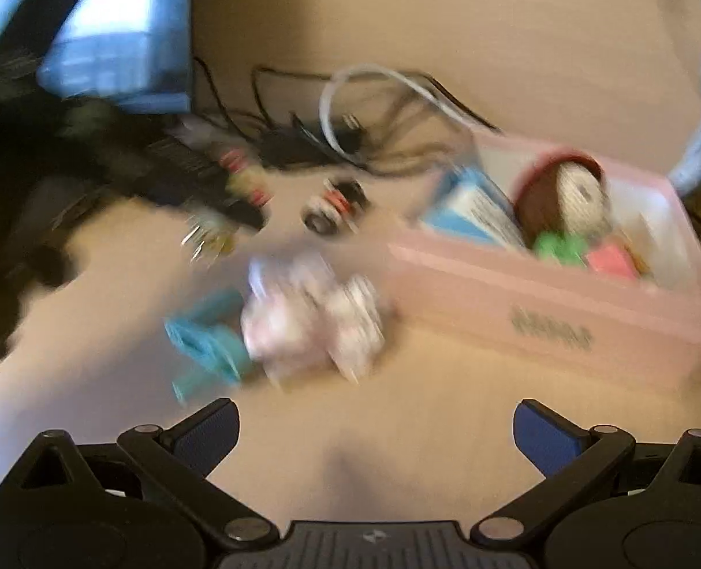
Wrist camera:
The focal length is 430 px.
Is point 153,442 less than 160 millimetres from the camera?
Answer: yes
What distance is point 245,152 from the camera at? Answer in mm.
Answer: 500 millimetres
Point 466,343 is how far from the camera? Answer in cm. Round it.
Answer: 25 centimetres
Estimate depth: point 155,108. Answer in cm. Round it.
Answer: 39 centimetres
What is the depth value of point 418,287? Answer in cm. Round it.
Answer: 24 centimetres
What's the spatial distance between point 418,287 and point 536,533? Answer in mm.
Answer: 191 millimetres
